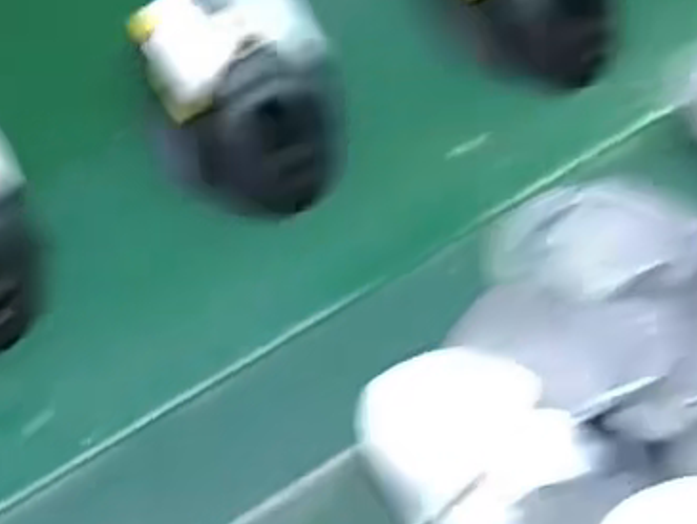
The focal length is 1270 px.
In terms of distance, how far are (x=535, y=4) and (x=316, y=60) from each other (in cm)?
9.6

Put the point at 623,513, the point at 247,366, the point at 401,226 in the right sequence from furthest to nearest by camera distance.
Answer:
the point at 401,226
the point at 247,366
the point at 623,513

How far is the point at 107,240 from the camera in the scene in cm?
50.6

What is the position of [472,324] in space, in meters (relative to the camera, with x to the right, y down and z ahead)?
(0.047, 0.024, 0.486)

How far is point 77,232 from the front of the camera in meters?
0.506

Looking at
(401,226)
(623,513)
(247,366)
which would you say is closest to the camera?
(623,513)

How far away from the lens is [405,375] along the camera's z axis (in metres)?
0.459

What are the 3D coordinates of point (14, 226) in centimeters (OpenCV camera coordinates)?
(-13.2, -1.4, 49.1)

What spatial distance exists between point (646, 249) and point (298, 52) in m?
0.167

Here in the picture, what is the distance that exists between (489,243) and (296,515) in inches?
5.41

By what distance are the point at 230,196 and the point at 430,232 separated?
8.4 centimetres

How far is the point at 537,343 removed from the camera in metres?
0.474

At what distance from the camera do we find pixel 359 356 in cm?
49.7

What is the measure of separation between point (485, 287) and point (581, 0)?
0.142 metres

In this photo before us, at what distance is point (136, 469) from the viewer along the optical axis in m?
0.449

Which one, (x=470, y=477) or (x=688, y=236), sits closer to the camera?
(x=470, y=477)

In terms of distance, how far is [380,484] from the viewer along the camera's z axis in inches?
17.83

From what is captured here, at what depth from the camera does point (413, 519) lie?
17.60 inches

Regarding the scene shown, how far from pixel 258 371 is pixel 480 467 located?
0.093 m

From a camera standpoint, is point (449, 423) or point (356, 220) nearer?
point (449, 423)

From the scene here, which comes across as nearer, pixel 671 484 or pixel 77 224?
pixel 671 484

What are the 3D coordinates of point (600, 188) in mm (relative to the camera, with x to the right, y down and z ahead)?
(99, -29, 523)

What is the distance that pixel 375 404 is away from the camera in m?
0.458
